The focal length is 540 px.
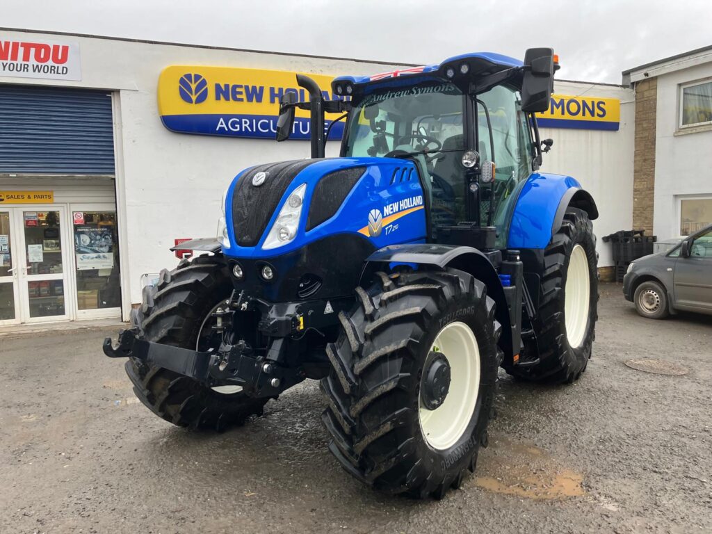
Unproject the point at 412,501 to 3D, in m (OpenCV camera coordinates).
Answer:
(0.32, 1.34, 3.07)

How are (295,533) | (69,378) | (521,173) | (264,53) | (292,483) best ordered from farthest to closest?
1. (264,53)
2. (69,378)
3. (521,173)
4. (292,483)
5. (295,533)

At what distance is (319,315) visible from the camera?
10.4ft

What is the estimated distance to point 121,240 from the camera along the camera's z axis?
890cm

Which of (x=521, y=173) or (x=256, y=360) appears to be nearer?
(x=256, y=360)

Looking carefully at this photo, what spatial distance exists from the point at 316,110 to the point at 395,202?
1.30m

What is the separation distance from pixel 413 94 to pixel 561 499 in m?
2.93

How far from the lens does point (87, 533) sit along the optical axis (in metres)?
2.88

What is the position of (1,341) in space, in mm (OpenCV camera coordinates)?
(-5273, 1102, 8016)

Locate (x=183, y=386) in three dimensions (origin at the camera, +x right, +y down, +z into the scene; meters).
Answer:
(-1.21, 0.84, 3.78)

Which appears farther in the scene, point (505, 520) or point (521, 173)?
point (521, 173)

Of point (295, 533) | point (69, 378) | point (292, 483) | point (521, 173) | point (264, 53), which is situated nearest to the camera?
point (295, 533)

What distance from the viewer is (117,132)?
28.6 feet

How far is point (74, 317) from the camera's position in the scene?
9.22 metres

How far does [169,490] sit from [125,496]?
10.0 inches

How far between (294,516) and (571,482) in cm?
169

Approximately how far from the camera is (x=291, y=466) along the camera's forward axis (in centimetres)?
358

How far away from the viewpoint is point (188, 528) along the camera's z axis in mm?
2896

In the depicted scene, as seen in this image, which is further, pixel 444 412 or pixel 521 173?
pixel 521 173

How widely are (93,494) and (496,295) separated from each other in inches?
113

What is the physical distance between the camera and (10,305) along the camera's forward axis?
890 centimetres

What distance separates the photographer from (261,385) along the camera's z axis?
3.02 m

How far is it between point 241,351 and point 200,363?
0.91ft
